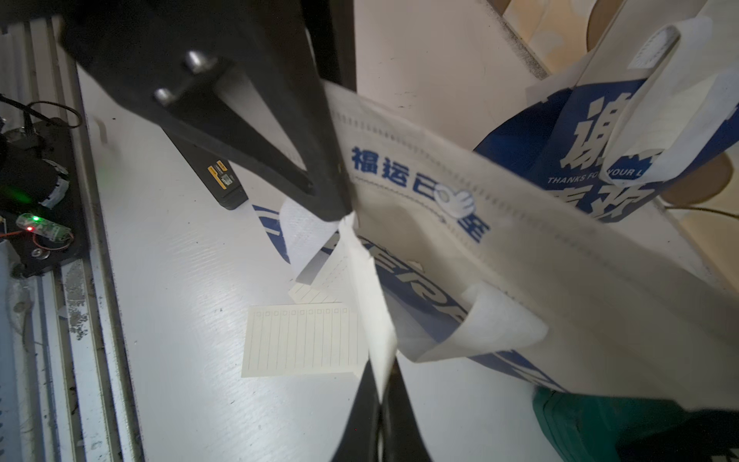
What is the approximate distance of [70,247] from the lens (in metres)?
0.299

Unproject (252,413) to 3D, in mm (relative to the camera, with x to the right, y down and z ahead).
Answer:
(-129, 183, 270)

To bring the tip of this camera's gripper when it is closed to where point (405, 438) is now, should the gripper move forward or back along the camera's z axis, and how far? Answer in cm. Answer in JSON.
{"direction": "back", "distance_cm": 3.4}

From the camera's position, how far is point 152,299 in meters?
0.297

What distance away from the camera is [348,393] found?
0.281 meters

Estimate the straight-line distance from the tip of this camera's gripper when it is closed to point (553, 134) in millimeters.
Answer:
225

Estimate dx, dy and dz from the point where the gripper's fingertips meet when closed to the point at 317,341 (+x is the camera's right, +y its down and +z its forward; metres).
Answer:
(-0.067, 0.072, 0.200)

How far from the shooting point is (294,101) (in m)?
0.070

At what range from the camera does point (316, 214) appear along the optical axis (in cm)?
11.5

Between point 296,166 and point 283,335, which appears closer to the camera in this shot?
point 296,166

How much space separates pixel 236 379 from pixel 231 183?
0.211 m

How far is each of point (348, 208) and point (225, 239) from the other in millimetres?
278

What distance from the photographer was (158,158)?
352mm

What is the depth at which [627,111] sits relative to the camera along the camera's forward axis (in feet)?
0.687

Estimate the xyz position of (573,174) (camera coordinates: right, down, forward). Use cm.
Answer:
(19.2, -4.7, 25.2)

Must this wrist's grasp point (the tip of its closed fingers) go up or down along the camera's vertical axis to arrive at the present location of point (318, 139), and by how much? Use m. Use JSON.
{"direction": "up", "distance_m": 0.076}

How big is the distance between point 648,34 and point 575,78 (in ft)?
0.162

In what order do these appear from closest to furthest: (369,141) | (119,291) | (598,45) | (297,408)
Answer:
1. (369,141)
2. (598,45)
3. (297,408)
4. (119,291)

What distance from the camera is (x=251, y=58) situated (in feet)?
0.203

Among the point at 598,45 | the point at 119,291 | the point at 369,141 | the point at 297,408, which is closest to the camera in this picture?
the point at 369,141

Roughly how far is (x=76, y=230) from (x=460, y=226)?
17.36 inches

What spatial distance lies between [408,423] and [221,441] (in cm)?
30.0

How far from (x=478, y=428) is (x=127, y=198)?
19.49 inches

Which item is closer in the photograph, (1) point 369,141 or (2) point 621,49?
(1) point 369,141

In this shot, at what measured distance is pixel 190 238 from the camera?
322mm

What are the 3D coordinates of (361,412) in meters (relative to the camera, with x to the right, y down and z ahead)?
(-0.004, 0.046, 0.068)

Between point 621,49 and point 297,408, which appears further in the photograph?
point 297,408
